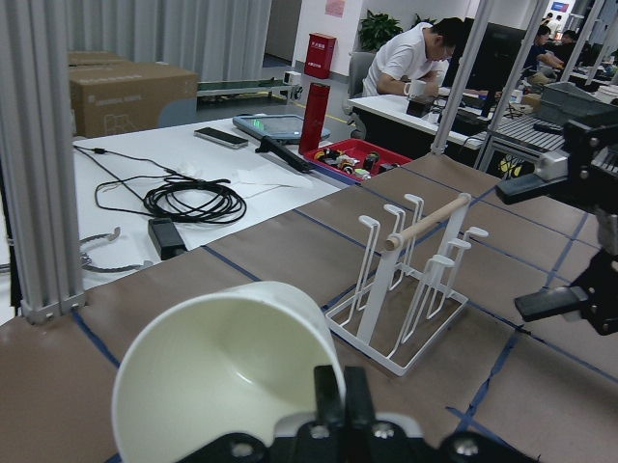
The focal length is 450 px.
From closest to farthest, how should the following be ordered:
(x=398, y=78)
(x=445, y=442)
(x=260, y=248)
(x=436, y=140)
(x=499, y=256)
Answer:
1. (x=445, y=442)
2. (x=260, y=248)
3. (x=499, y=256)
4. (x=436, y=140)
5. (x=398, y=78)

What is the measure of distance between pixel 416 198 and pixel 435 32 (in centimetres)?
224.2

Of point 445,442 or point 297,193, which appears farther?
point 297,193

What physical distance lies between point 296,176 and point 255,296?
1137 mm

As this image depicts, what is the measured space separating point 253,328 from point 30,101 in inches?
14.08

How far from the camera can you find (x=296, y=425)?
0.451ft

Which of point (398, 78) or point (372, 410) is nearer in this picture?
point (372, 410)

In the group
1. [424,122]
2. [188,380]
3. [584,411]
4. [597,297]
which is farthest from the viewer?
[424,122]

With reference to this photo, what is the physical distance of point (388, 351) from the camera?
61.4 cm

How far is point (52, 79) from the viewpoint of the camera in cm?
43.3

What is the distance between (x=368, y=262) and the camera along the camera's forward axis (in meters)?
0.609

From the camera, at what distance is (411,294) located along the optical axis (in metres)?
0.741

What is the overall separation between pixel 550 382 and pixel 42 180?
0.684 metres

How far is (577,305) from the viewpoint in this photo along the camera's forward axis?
0.305m

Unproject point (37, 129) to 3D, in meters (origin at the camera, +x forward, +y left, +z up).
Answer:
(0.439, 0.269, 0.102)

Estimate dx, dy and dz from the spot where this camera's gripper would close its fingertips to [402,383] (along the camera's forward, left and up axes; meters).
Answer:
(0.411, -0.103, -0.134)

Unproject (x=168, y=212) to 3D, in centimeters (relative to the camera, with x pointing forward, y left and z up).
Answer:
(95.9, 30.6, 4.4)

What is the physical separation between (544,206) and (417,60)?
1.700 m

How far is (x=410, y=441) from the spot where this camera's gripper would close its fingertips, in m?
0.051

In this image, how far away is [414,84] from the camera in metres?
2.459

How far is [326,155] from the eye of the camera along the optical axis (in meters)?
1.376

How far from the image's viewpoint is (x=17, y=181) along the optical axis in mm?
446

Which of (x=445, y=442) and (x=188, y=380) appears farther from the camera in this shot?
(x=188, y=380)

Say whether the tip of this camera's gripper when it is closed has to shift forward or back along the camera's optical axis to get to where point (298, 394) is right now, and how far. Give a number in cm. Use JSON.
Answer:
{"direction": "forward", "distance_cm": 5.9}

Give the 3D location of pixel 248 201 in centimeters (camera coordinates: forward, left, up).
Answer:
(110.1, 15.4, 8.0)

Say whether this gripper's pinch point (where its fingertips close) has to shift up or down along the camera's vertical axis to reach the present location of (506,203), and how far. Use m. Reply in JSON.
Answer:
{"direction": "up", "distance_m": 0.076}

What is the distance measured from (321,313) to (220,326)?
0.165 ft
